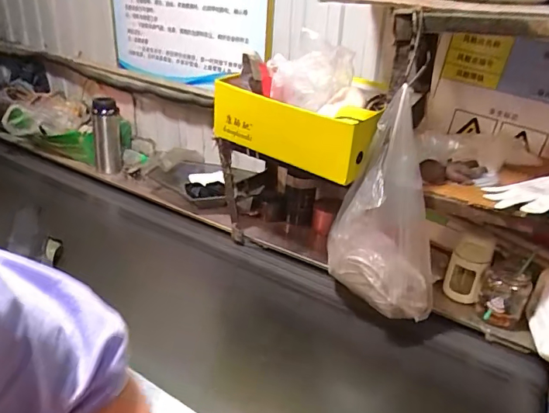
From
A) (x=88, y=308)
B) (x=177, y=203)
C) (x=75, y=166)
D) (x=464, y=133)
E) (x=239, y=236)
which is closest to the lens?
(x=88, y=308)

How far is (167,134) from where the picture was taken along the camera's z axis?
147.1 cm

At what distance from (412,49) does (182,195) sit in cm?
71.9

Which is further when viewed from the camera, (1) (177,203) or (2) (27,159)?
(2) (27,159)

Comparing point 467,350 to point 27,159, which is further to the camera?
point 27,159

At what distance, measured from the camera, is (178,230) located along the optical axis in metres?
1.188

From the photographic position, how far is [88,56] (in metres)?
1.480

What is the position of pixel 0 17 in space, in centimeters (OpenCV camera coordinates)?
(-101.4, -69.9, 167.0)

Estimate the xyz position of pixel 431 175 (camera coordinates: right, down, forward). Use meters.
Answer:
(0.306, -0.061, 0.879)

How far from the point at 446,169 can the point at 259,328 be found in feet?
1.559

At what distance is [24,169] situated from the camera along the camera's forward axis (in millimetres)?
1465

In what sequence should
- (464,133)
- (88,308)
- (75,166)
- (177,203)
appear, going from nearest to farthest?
(88,308)
(464,133)
(177,203)
(75,166)

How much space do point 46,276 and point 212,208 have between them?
2.930ft

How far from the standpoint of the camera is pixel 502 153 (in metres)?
0.942

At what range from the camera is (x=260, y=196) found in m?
1.250

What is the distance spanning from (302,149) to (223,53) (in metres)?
0.497

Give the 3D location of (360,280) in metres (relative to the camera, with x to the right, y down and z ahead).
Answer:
(0.159, 0.136, 0.831)

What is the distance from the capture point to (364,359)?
2.757 ft

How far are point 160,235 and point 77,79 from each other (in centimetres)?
77.6

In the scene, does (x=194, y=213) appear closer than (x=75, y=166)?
Yes

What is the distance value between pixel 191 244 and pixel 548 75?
84.6 cm

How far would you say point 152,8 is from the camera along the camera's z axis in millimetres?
1279

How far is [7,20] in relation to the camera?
65.26 inches
